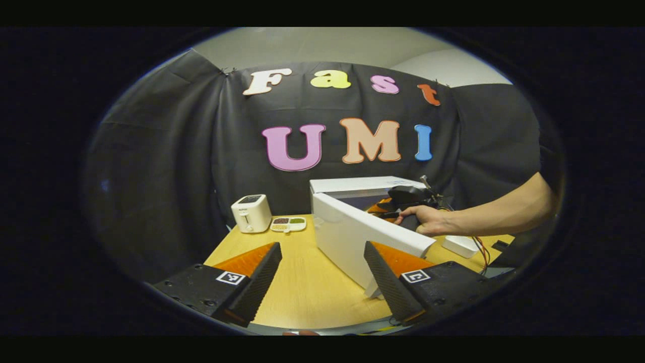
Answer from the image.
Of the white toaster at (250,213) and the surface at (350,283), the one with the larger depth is the white toaster at (250,213).
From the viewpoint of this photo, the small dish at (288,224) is 0.685 m away.
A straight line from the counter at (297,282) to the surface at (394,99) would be 1.051 m long.
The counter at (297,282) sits 0.317 m from the camera.
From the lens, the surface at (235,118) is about 0.678 m away.
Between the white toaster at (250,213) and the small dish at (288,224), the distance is 0.192 m.
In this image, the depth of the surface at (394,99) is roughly 0.749 m.
